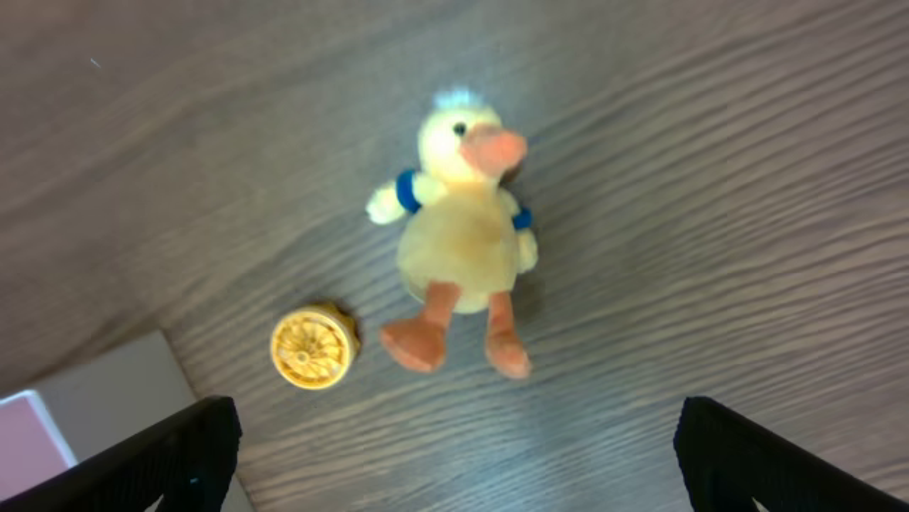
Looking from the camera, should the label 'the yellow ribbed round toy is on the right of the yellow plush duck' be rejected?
yes
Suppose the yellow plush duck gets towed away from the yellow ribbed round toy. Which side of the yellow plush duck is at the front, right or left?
right
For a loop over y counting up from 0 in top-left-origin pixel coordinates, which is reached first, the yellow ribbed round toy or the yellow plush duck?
the yellow plush duck
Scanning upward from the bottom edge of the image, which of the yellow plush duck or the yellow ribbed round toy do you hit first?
the yellow ribbed round toy
